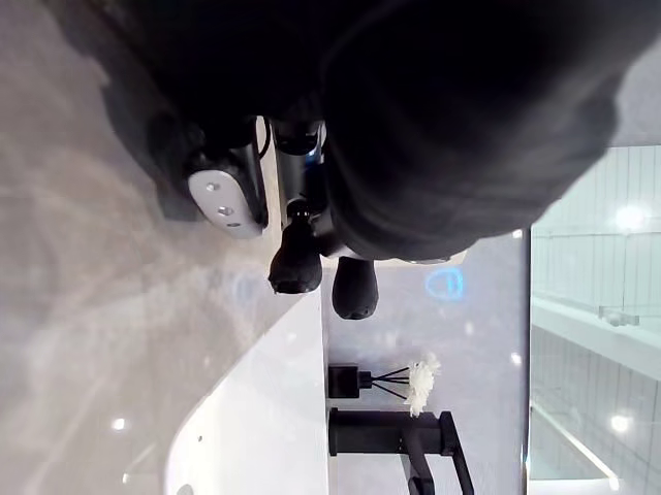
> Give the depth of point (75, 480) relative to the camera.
Approximately 6.6 centimeters.
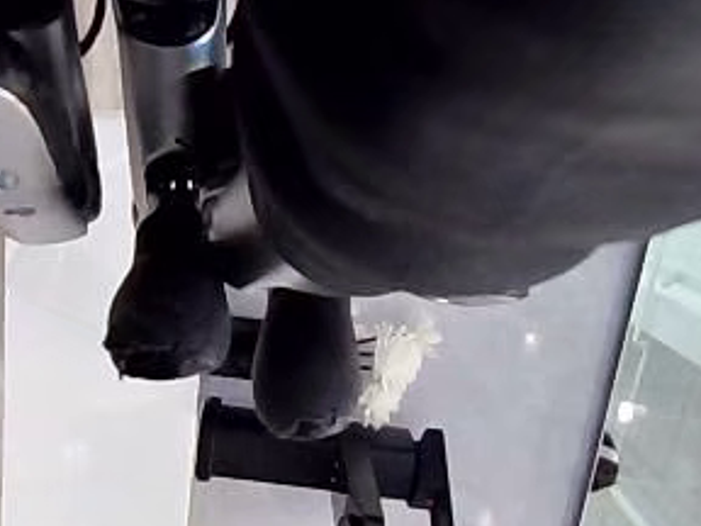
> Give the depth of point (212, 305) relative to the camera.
Approximately 10.0 centimeters.
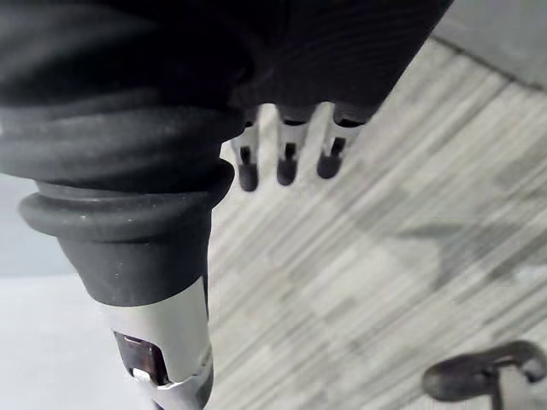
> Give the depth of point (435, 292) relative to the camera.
Approximately 46.0 centimeters.
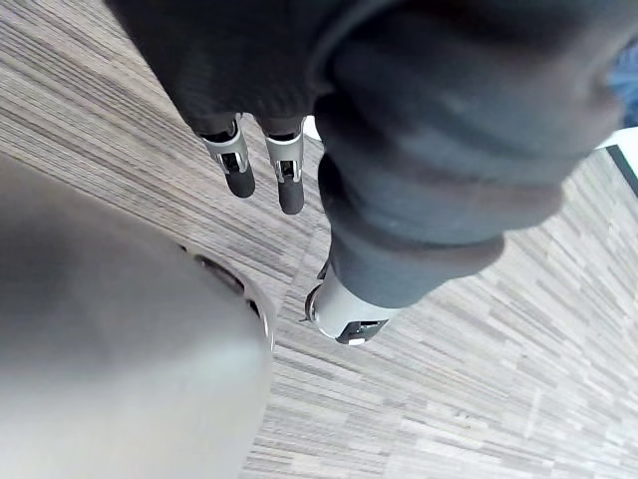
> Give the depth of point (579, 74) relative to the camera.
Approximately 4.7 centimeters.
